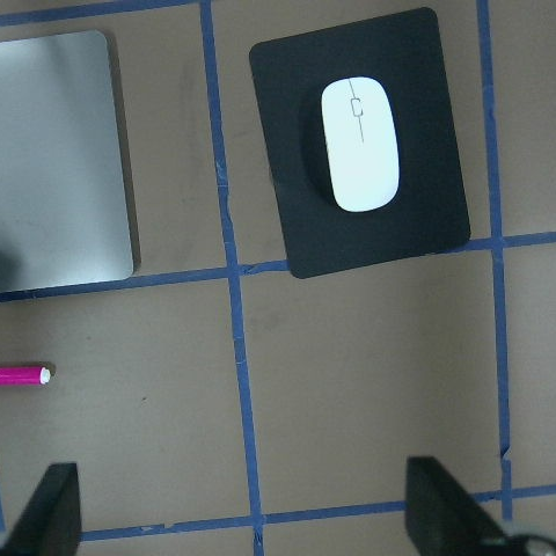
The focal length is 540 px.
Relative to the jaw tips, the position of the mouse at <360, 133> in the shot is higher.
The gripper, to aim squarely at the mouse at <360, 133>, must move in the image up.
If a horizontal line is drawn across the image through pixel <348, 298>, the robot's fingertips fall below it.
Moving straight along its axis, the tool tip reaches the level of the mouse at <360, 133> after 0.311 meters.
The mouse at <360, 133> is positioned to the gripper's right.
